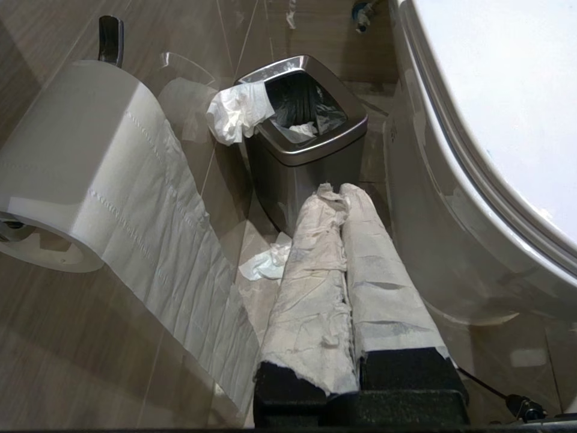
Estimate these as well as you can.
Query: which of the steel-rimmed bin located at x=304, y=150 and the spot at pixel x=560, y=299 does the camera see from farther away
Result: steel-rimmed bin located at x=304, y=150
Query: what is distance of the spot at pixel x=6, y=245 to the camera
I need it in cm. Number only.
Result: 18.8
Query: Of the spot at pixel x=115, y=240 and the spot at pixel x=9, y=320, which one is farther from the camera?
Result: spot at pixel x=9, y=320
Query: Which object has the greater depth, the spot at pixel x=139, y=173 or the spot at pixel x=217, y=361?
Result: spot at pixel x=217, y=361
